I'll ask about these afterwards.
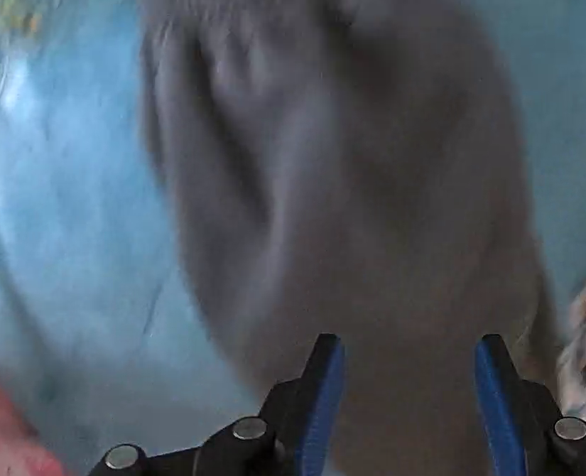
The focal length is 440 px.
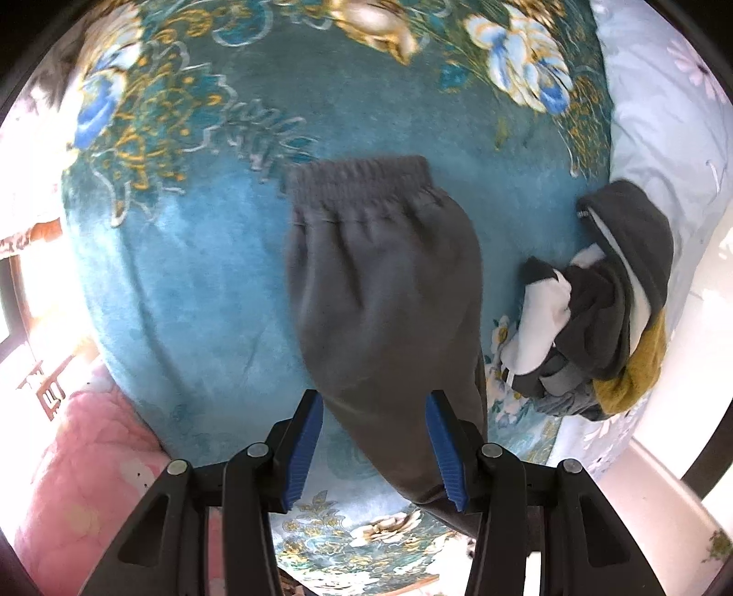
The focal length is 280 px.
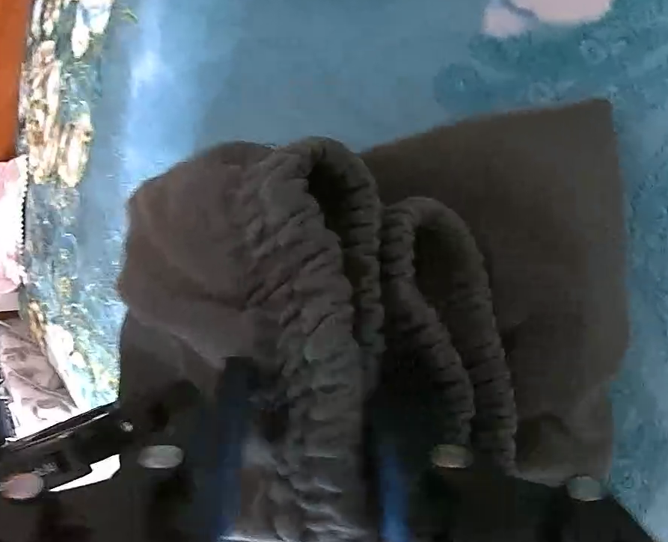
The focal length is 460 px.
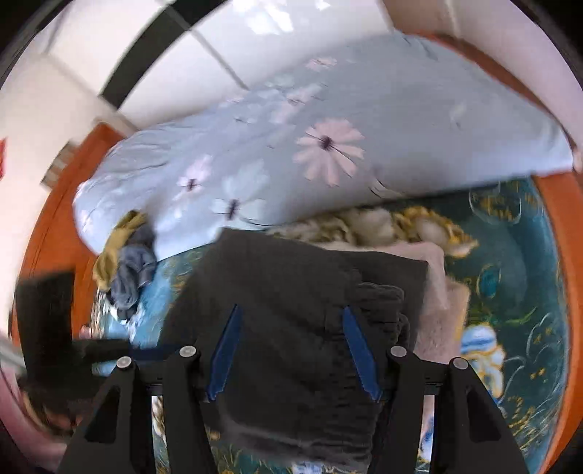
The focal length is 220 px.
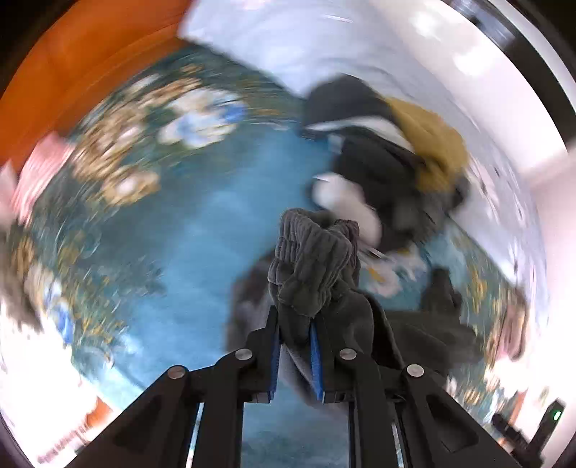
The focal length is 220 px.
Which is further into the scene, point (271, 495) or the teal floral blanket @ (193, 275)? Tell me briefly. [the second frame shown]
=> Probably the teal floral blanket @ (193, 275).
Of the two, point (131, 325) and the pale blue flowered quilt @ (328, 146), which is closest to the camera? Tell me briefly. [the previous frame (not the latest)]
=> The pale blue flowered quilt @ (328, 146) is the nearer one.
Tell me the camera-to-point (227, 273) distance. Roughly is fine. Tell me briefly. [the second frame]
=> 231 millimetres from the camera.
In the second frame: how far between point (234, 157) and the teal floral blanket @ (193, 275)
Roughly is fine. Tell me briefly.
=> The distance is about 113 millimetres.
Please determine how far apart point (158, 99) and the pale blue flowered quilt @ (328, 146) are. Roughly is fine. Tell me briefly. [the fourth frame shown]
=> It's about 1723 millimetres.
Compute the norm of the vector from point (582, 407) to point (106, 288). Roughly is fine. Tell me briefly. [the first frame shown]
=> ~429 millimetres
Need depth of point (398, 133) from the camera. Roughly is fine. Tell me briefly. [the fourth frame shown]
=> Roughly 292 millimetres from the viewpoint.
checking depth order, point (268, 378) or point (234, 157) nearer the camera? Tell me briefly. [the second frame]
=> Going with point (234, 157).
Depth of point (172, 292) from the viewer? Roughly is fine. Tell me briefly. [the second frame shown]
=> It's roughly 218 millimetres from the lens.
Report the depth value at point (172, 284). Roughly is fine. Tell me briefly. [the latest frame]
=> 302 millimetres, roughly.
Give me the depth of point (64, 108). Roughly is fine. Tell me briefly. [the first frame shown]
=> It's about 211 millimetres away.
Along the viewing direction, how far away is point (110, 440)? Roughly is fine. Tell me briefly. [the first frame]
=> Estimated at 324 millimetres.
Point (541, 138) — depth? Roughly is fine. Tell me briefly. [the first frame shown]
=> About 230 millimetres.
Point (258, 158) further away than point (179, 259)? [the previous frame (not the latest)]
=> No
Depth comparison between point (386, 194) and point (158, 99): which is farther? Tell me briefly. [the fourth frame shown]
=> Looks like point (158, 99).
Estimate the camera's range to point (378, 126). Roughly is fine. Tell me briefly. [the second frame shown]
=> 227 millimetres, roughly.
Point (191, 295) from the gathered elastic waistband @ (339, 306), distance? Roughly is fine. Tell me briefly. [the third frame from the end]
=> About 45 millimetres.
